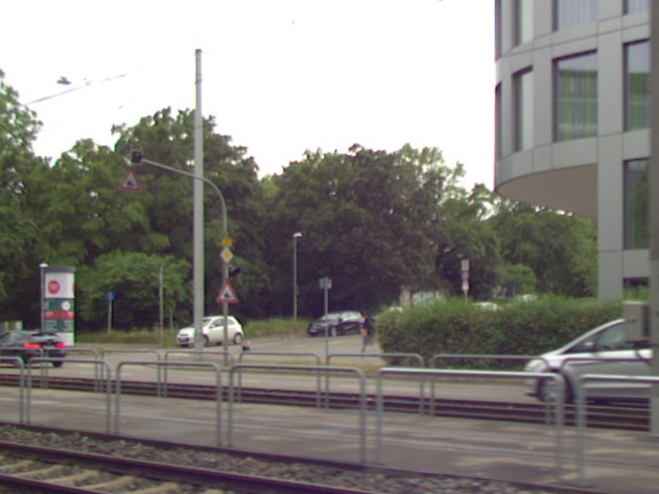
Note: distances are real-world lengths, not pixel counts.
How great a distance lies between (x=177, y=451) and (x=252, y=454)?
107cm

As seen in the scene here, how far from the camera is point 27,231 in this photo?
57.4 metres

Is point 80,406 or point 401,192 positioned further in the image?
point 401,192

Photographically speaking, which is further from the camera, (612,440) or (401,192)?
(401,192)

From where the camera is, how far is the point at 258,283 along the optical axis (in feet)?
222

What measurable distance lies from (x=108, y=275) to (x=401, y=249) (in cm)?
2247

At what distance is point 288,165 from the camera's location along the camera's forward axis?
74.1 meters

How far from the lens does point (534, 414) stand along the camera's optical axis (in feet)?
46.2

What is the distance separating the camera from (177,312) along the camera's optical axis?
58.1 metres

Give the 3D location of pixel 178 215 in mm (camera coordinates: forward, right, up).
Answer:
(61985, -9526, 1885)

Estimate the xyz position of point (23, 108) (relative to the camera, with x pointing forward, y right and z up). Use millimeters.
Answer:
(72125, -22204, 9663)

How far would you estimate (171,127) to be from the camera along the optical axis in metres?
64.1

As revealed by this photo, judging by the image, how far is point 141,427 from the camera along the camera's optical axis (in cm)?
1216

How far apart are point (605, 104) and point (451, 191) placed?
47.5m

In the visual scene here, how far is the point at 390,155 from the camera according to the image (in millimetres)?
73953

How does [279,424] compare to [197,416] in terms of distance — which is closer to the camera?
[279,424]

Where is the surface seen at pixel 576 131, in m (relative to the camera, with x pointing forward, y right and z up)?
(31.48, 7.86, 3.58)

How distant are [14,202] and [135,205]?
7.39m

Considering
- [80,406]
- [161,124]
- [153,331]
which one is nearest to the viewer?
[80,406]

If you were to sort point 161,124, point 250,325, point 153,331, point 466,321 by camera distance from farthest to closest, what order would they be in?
point 161,124 > point 250,325 > point 153,331 > point 466,321

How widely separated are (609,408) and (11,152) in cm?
6051

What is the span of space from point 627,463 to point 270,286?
207 ft

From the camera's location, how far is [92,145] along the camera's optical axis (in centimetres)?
6425
